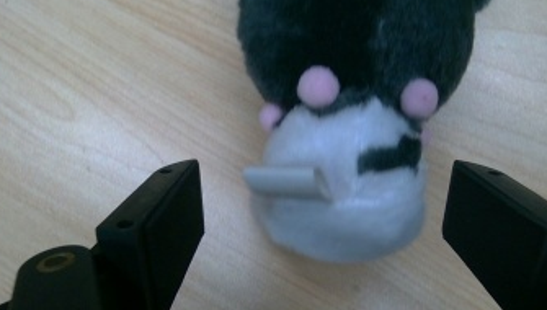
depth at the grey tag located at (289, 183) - 3.2in.
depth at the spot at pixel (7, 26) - 6.0in.
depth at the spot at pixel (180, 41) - 5.7in.
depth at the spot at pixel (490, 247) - 3.0in.
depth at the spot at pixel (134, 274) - 2.6in.
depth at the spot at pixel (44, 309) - 2.1in.
